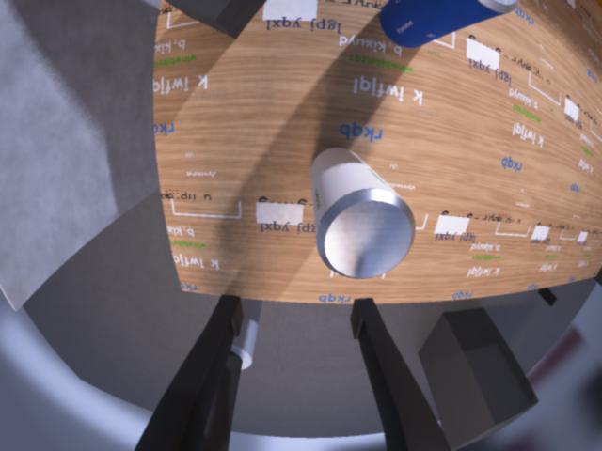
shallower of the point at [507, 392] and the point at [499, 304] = The point at [507, 392]
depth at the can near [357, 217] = 111 mm
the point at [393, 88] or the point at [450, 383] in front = The point at [393, 88]
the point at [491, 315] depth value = 1590 mm
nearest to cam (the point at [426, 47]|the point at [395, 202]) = The point at [395, 202]
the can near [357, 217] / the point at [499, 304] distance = 2298 mm
